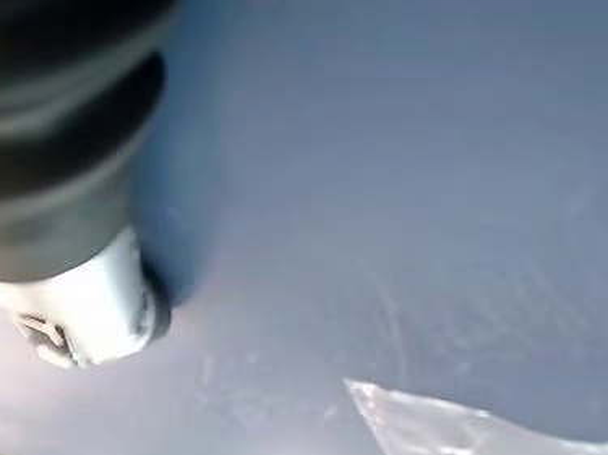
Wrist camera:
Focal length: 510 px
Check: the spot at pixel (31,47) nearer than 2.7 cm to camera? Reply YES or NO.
NO
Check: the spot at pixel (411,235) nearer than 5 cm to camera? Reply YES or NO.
NO
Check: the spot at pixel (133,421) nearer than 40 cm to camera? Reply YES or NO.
YES
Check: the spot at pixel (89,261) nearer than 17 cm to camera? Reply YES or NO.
YES
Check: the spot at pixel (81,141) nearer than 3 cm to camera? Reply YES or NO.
NO
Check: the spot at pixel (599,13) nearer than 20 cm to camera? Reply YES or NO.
YES
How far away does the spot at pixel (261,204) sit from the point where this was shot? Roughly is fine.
Roughly 12 cm
